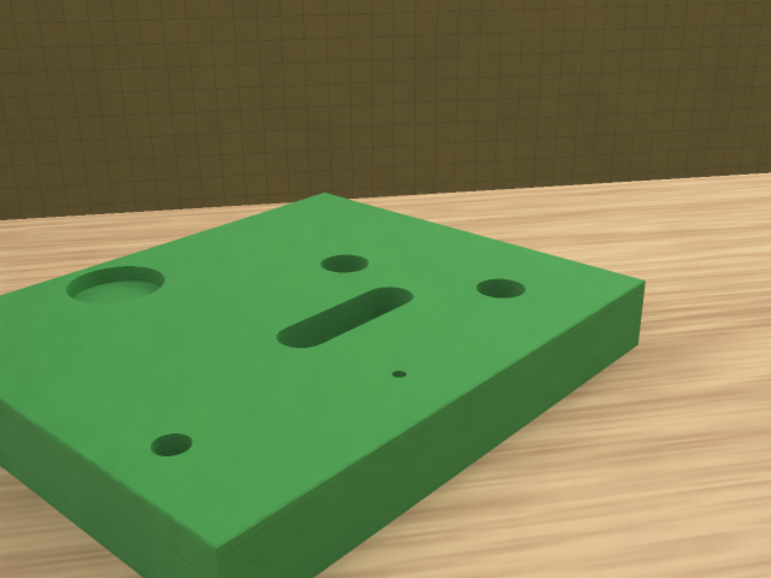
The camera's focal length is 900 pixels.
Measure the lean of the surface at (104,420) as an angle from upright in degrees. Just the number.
90
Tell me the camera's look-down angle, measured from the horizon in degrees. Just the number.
23
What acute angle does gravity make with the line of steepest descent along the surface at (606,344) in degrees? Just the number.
0
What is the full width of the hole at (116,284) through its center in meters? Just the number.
0.04
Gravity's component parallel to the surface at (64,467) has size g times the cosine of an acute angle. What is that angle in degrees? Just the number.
0
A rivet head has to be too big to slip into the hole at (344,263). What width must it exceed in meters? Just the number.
0.02
